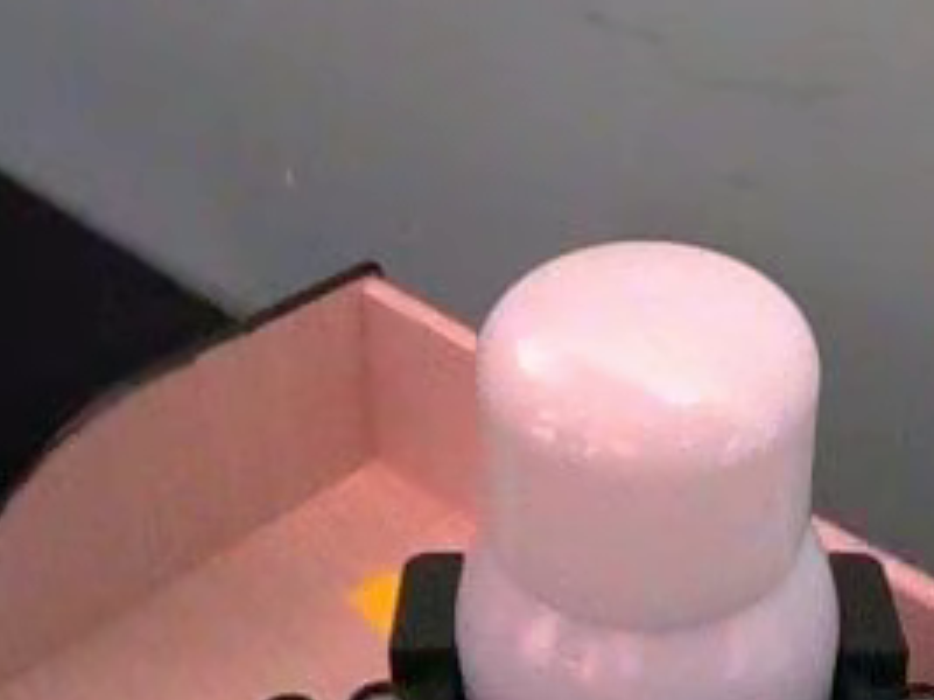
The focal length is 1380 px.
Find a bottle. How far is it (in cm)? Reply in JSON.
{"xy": [645, 607], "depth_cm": 13.1}
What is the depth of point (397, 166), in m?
0.47
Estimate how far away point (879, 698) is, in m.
0.14
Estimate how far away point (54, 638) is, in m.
0.30
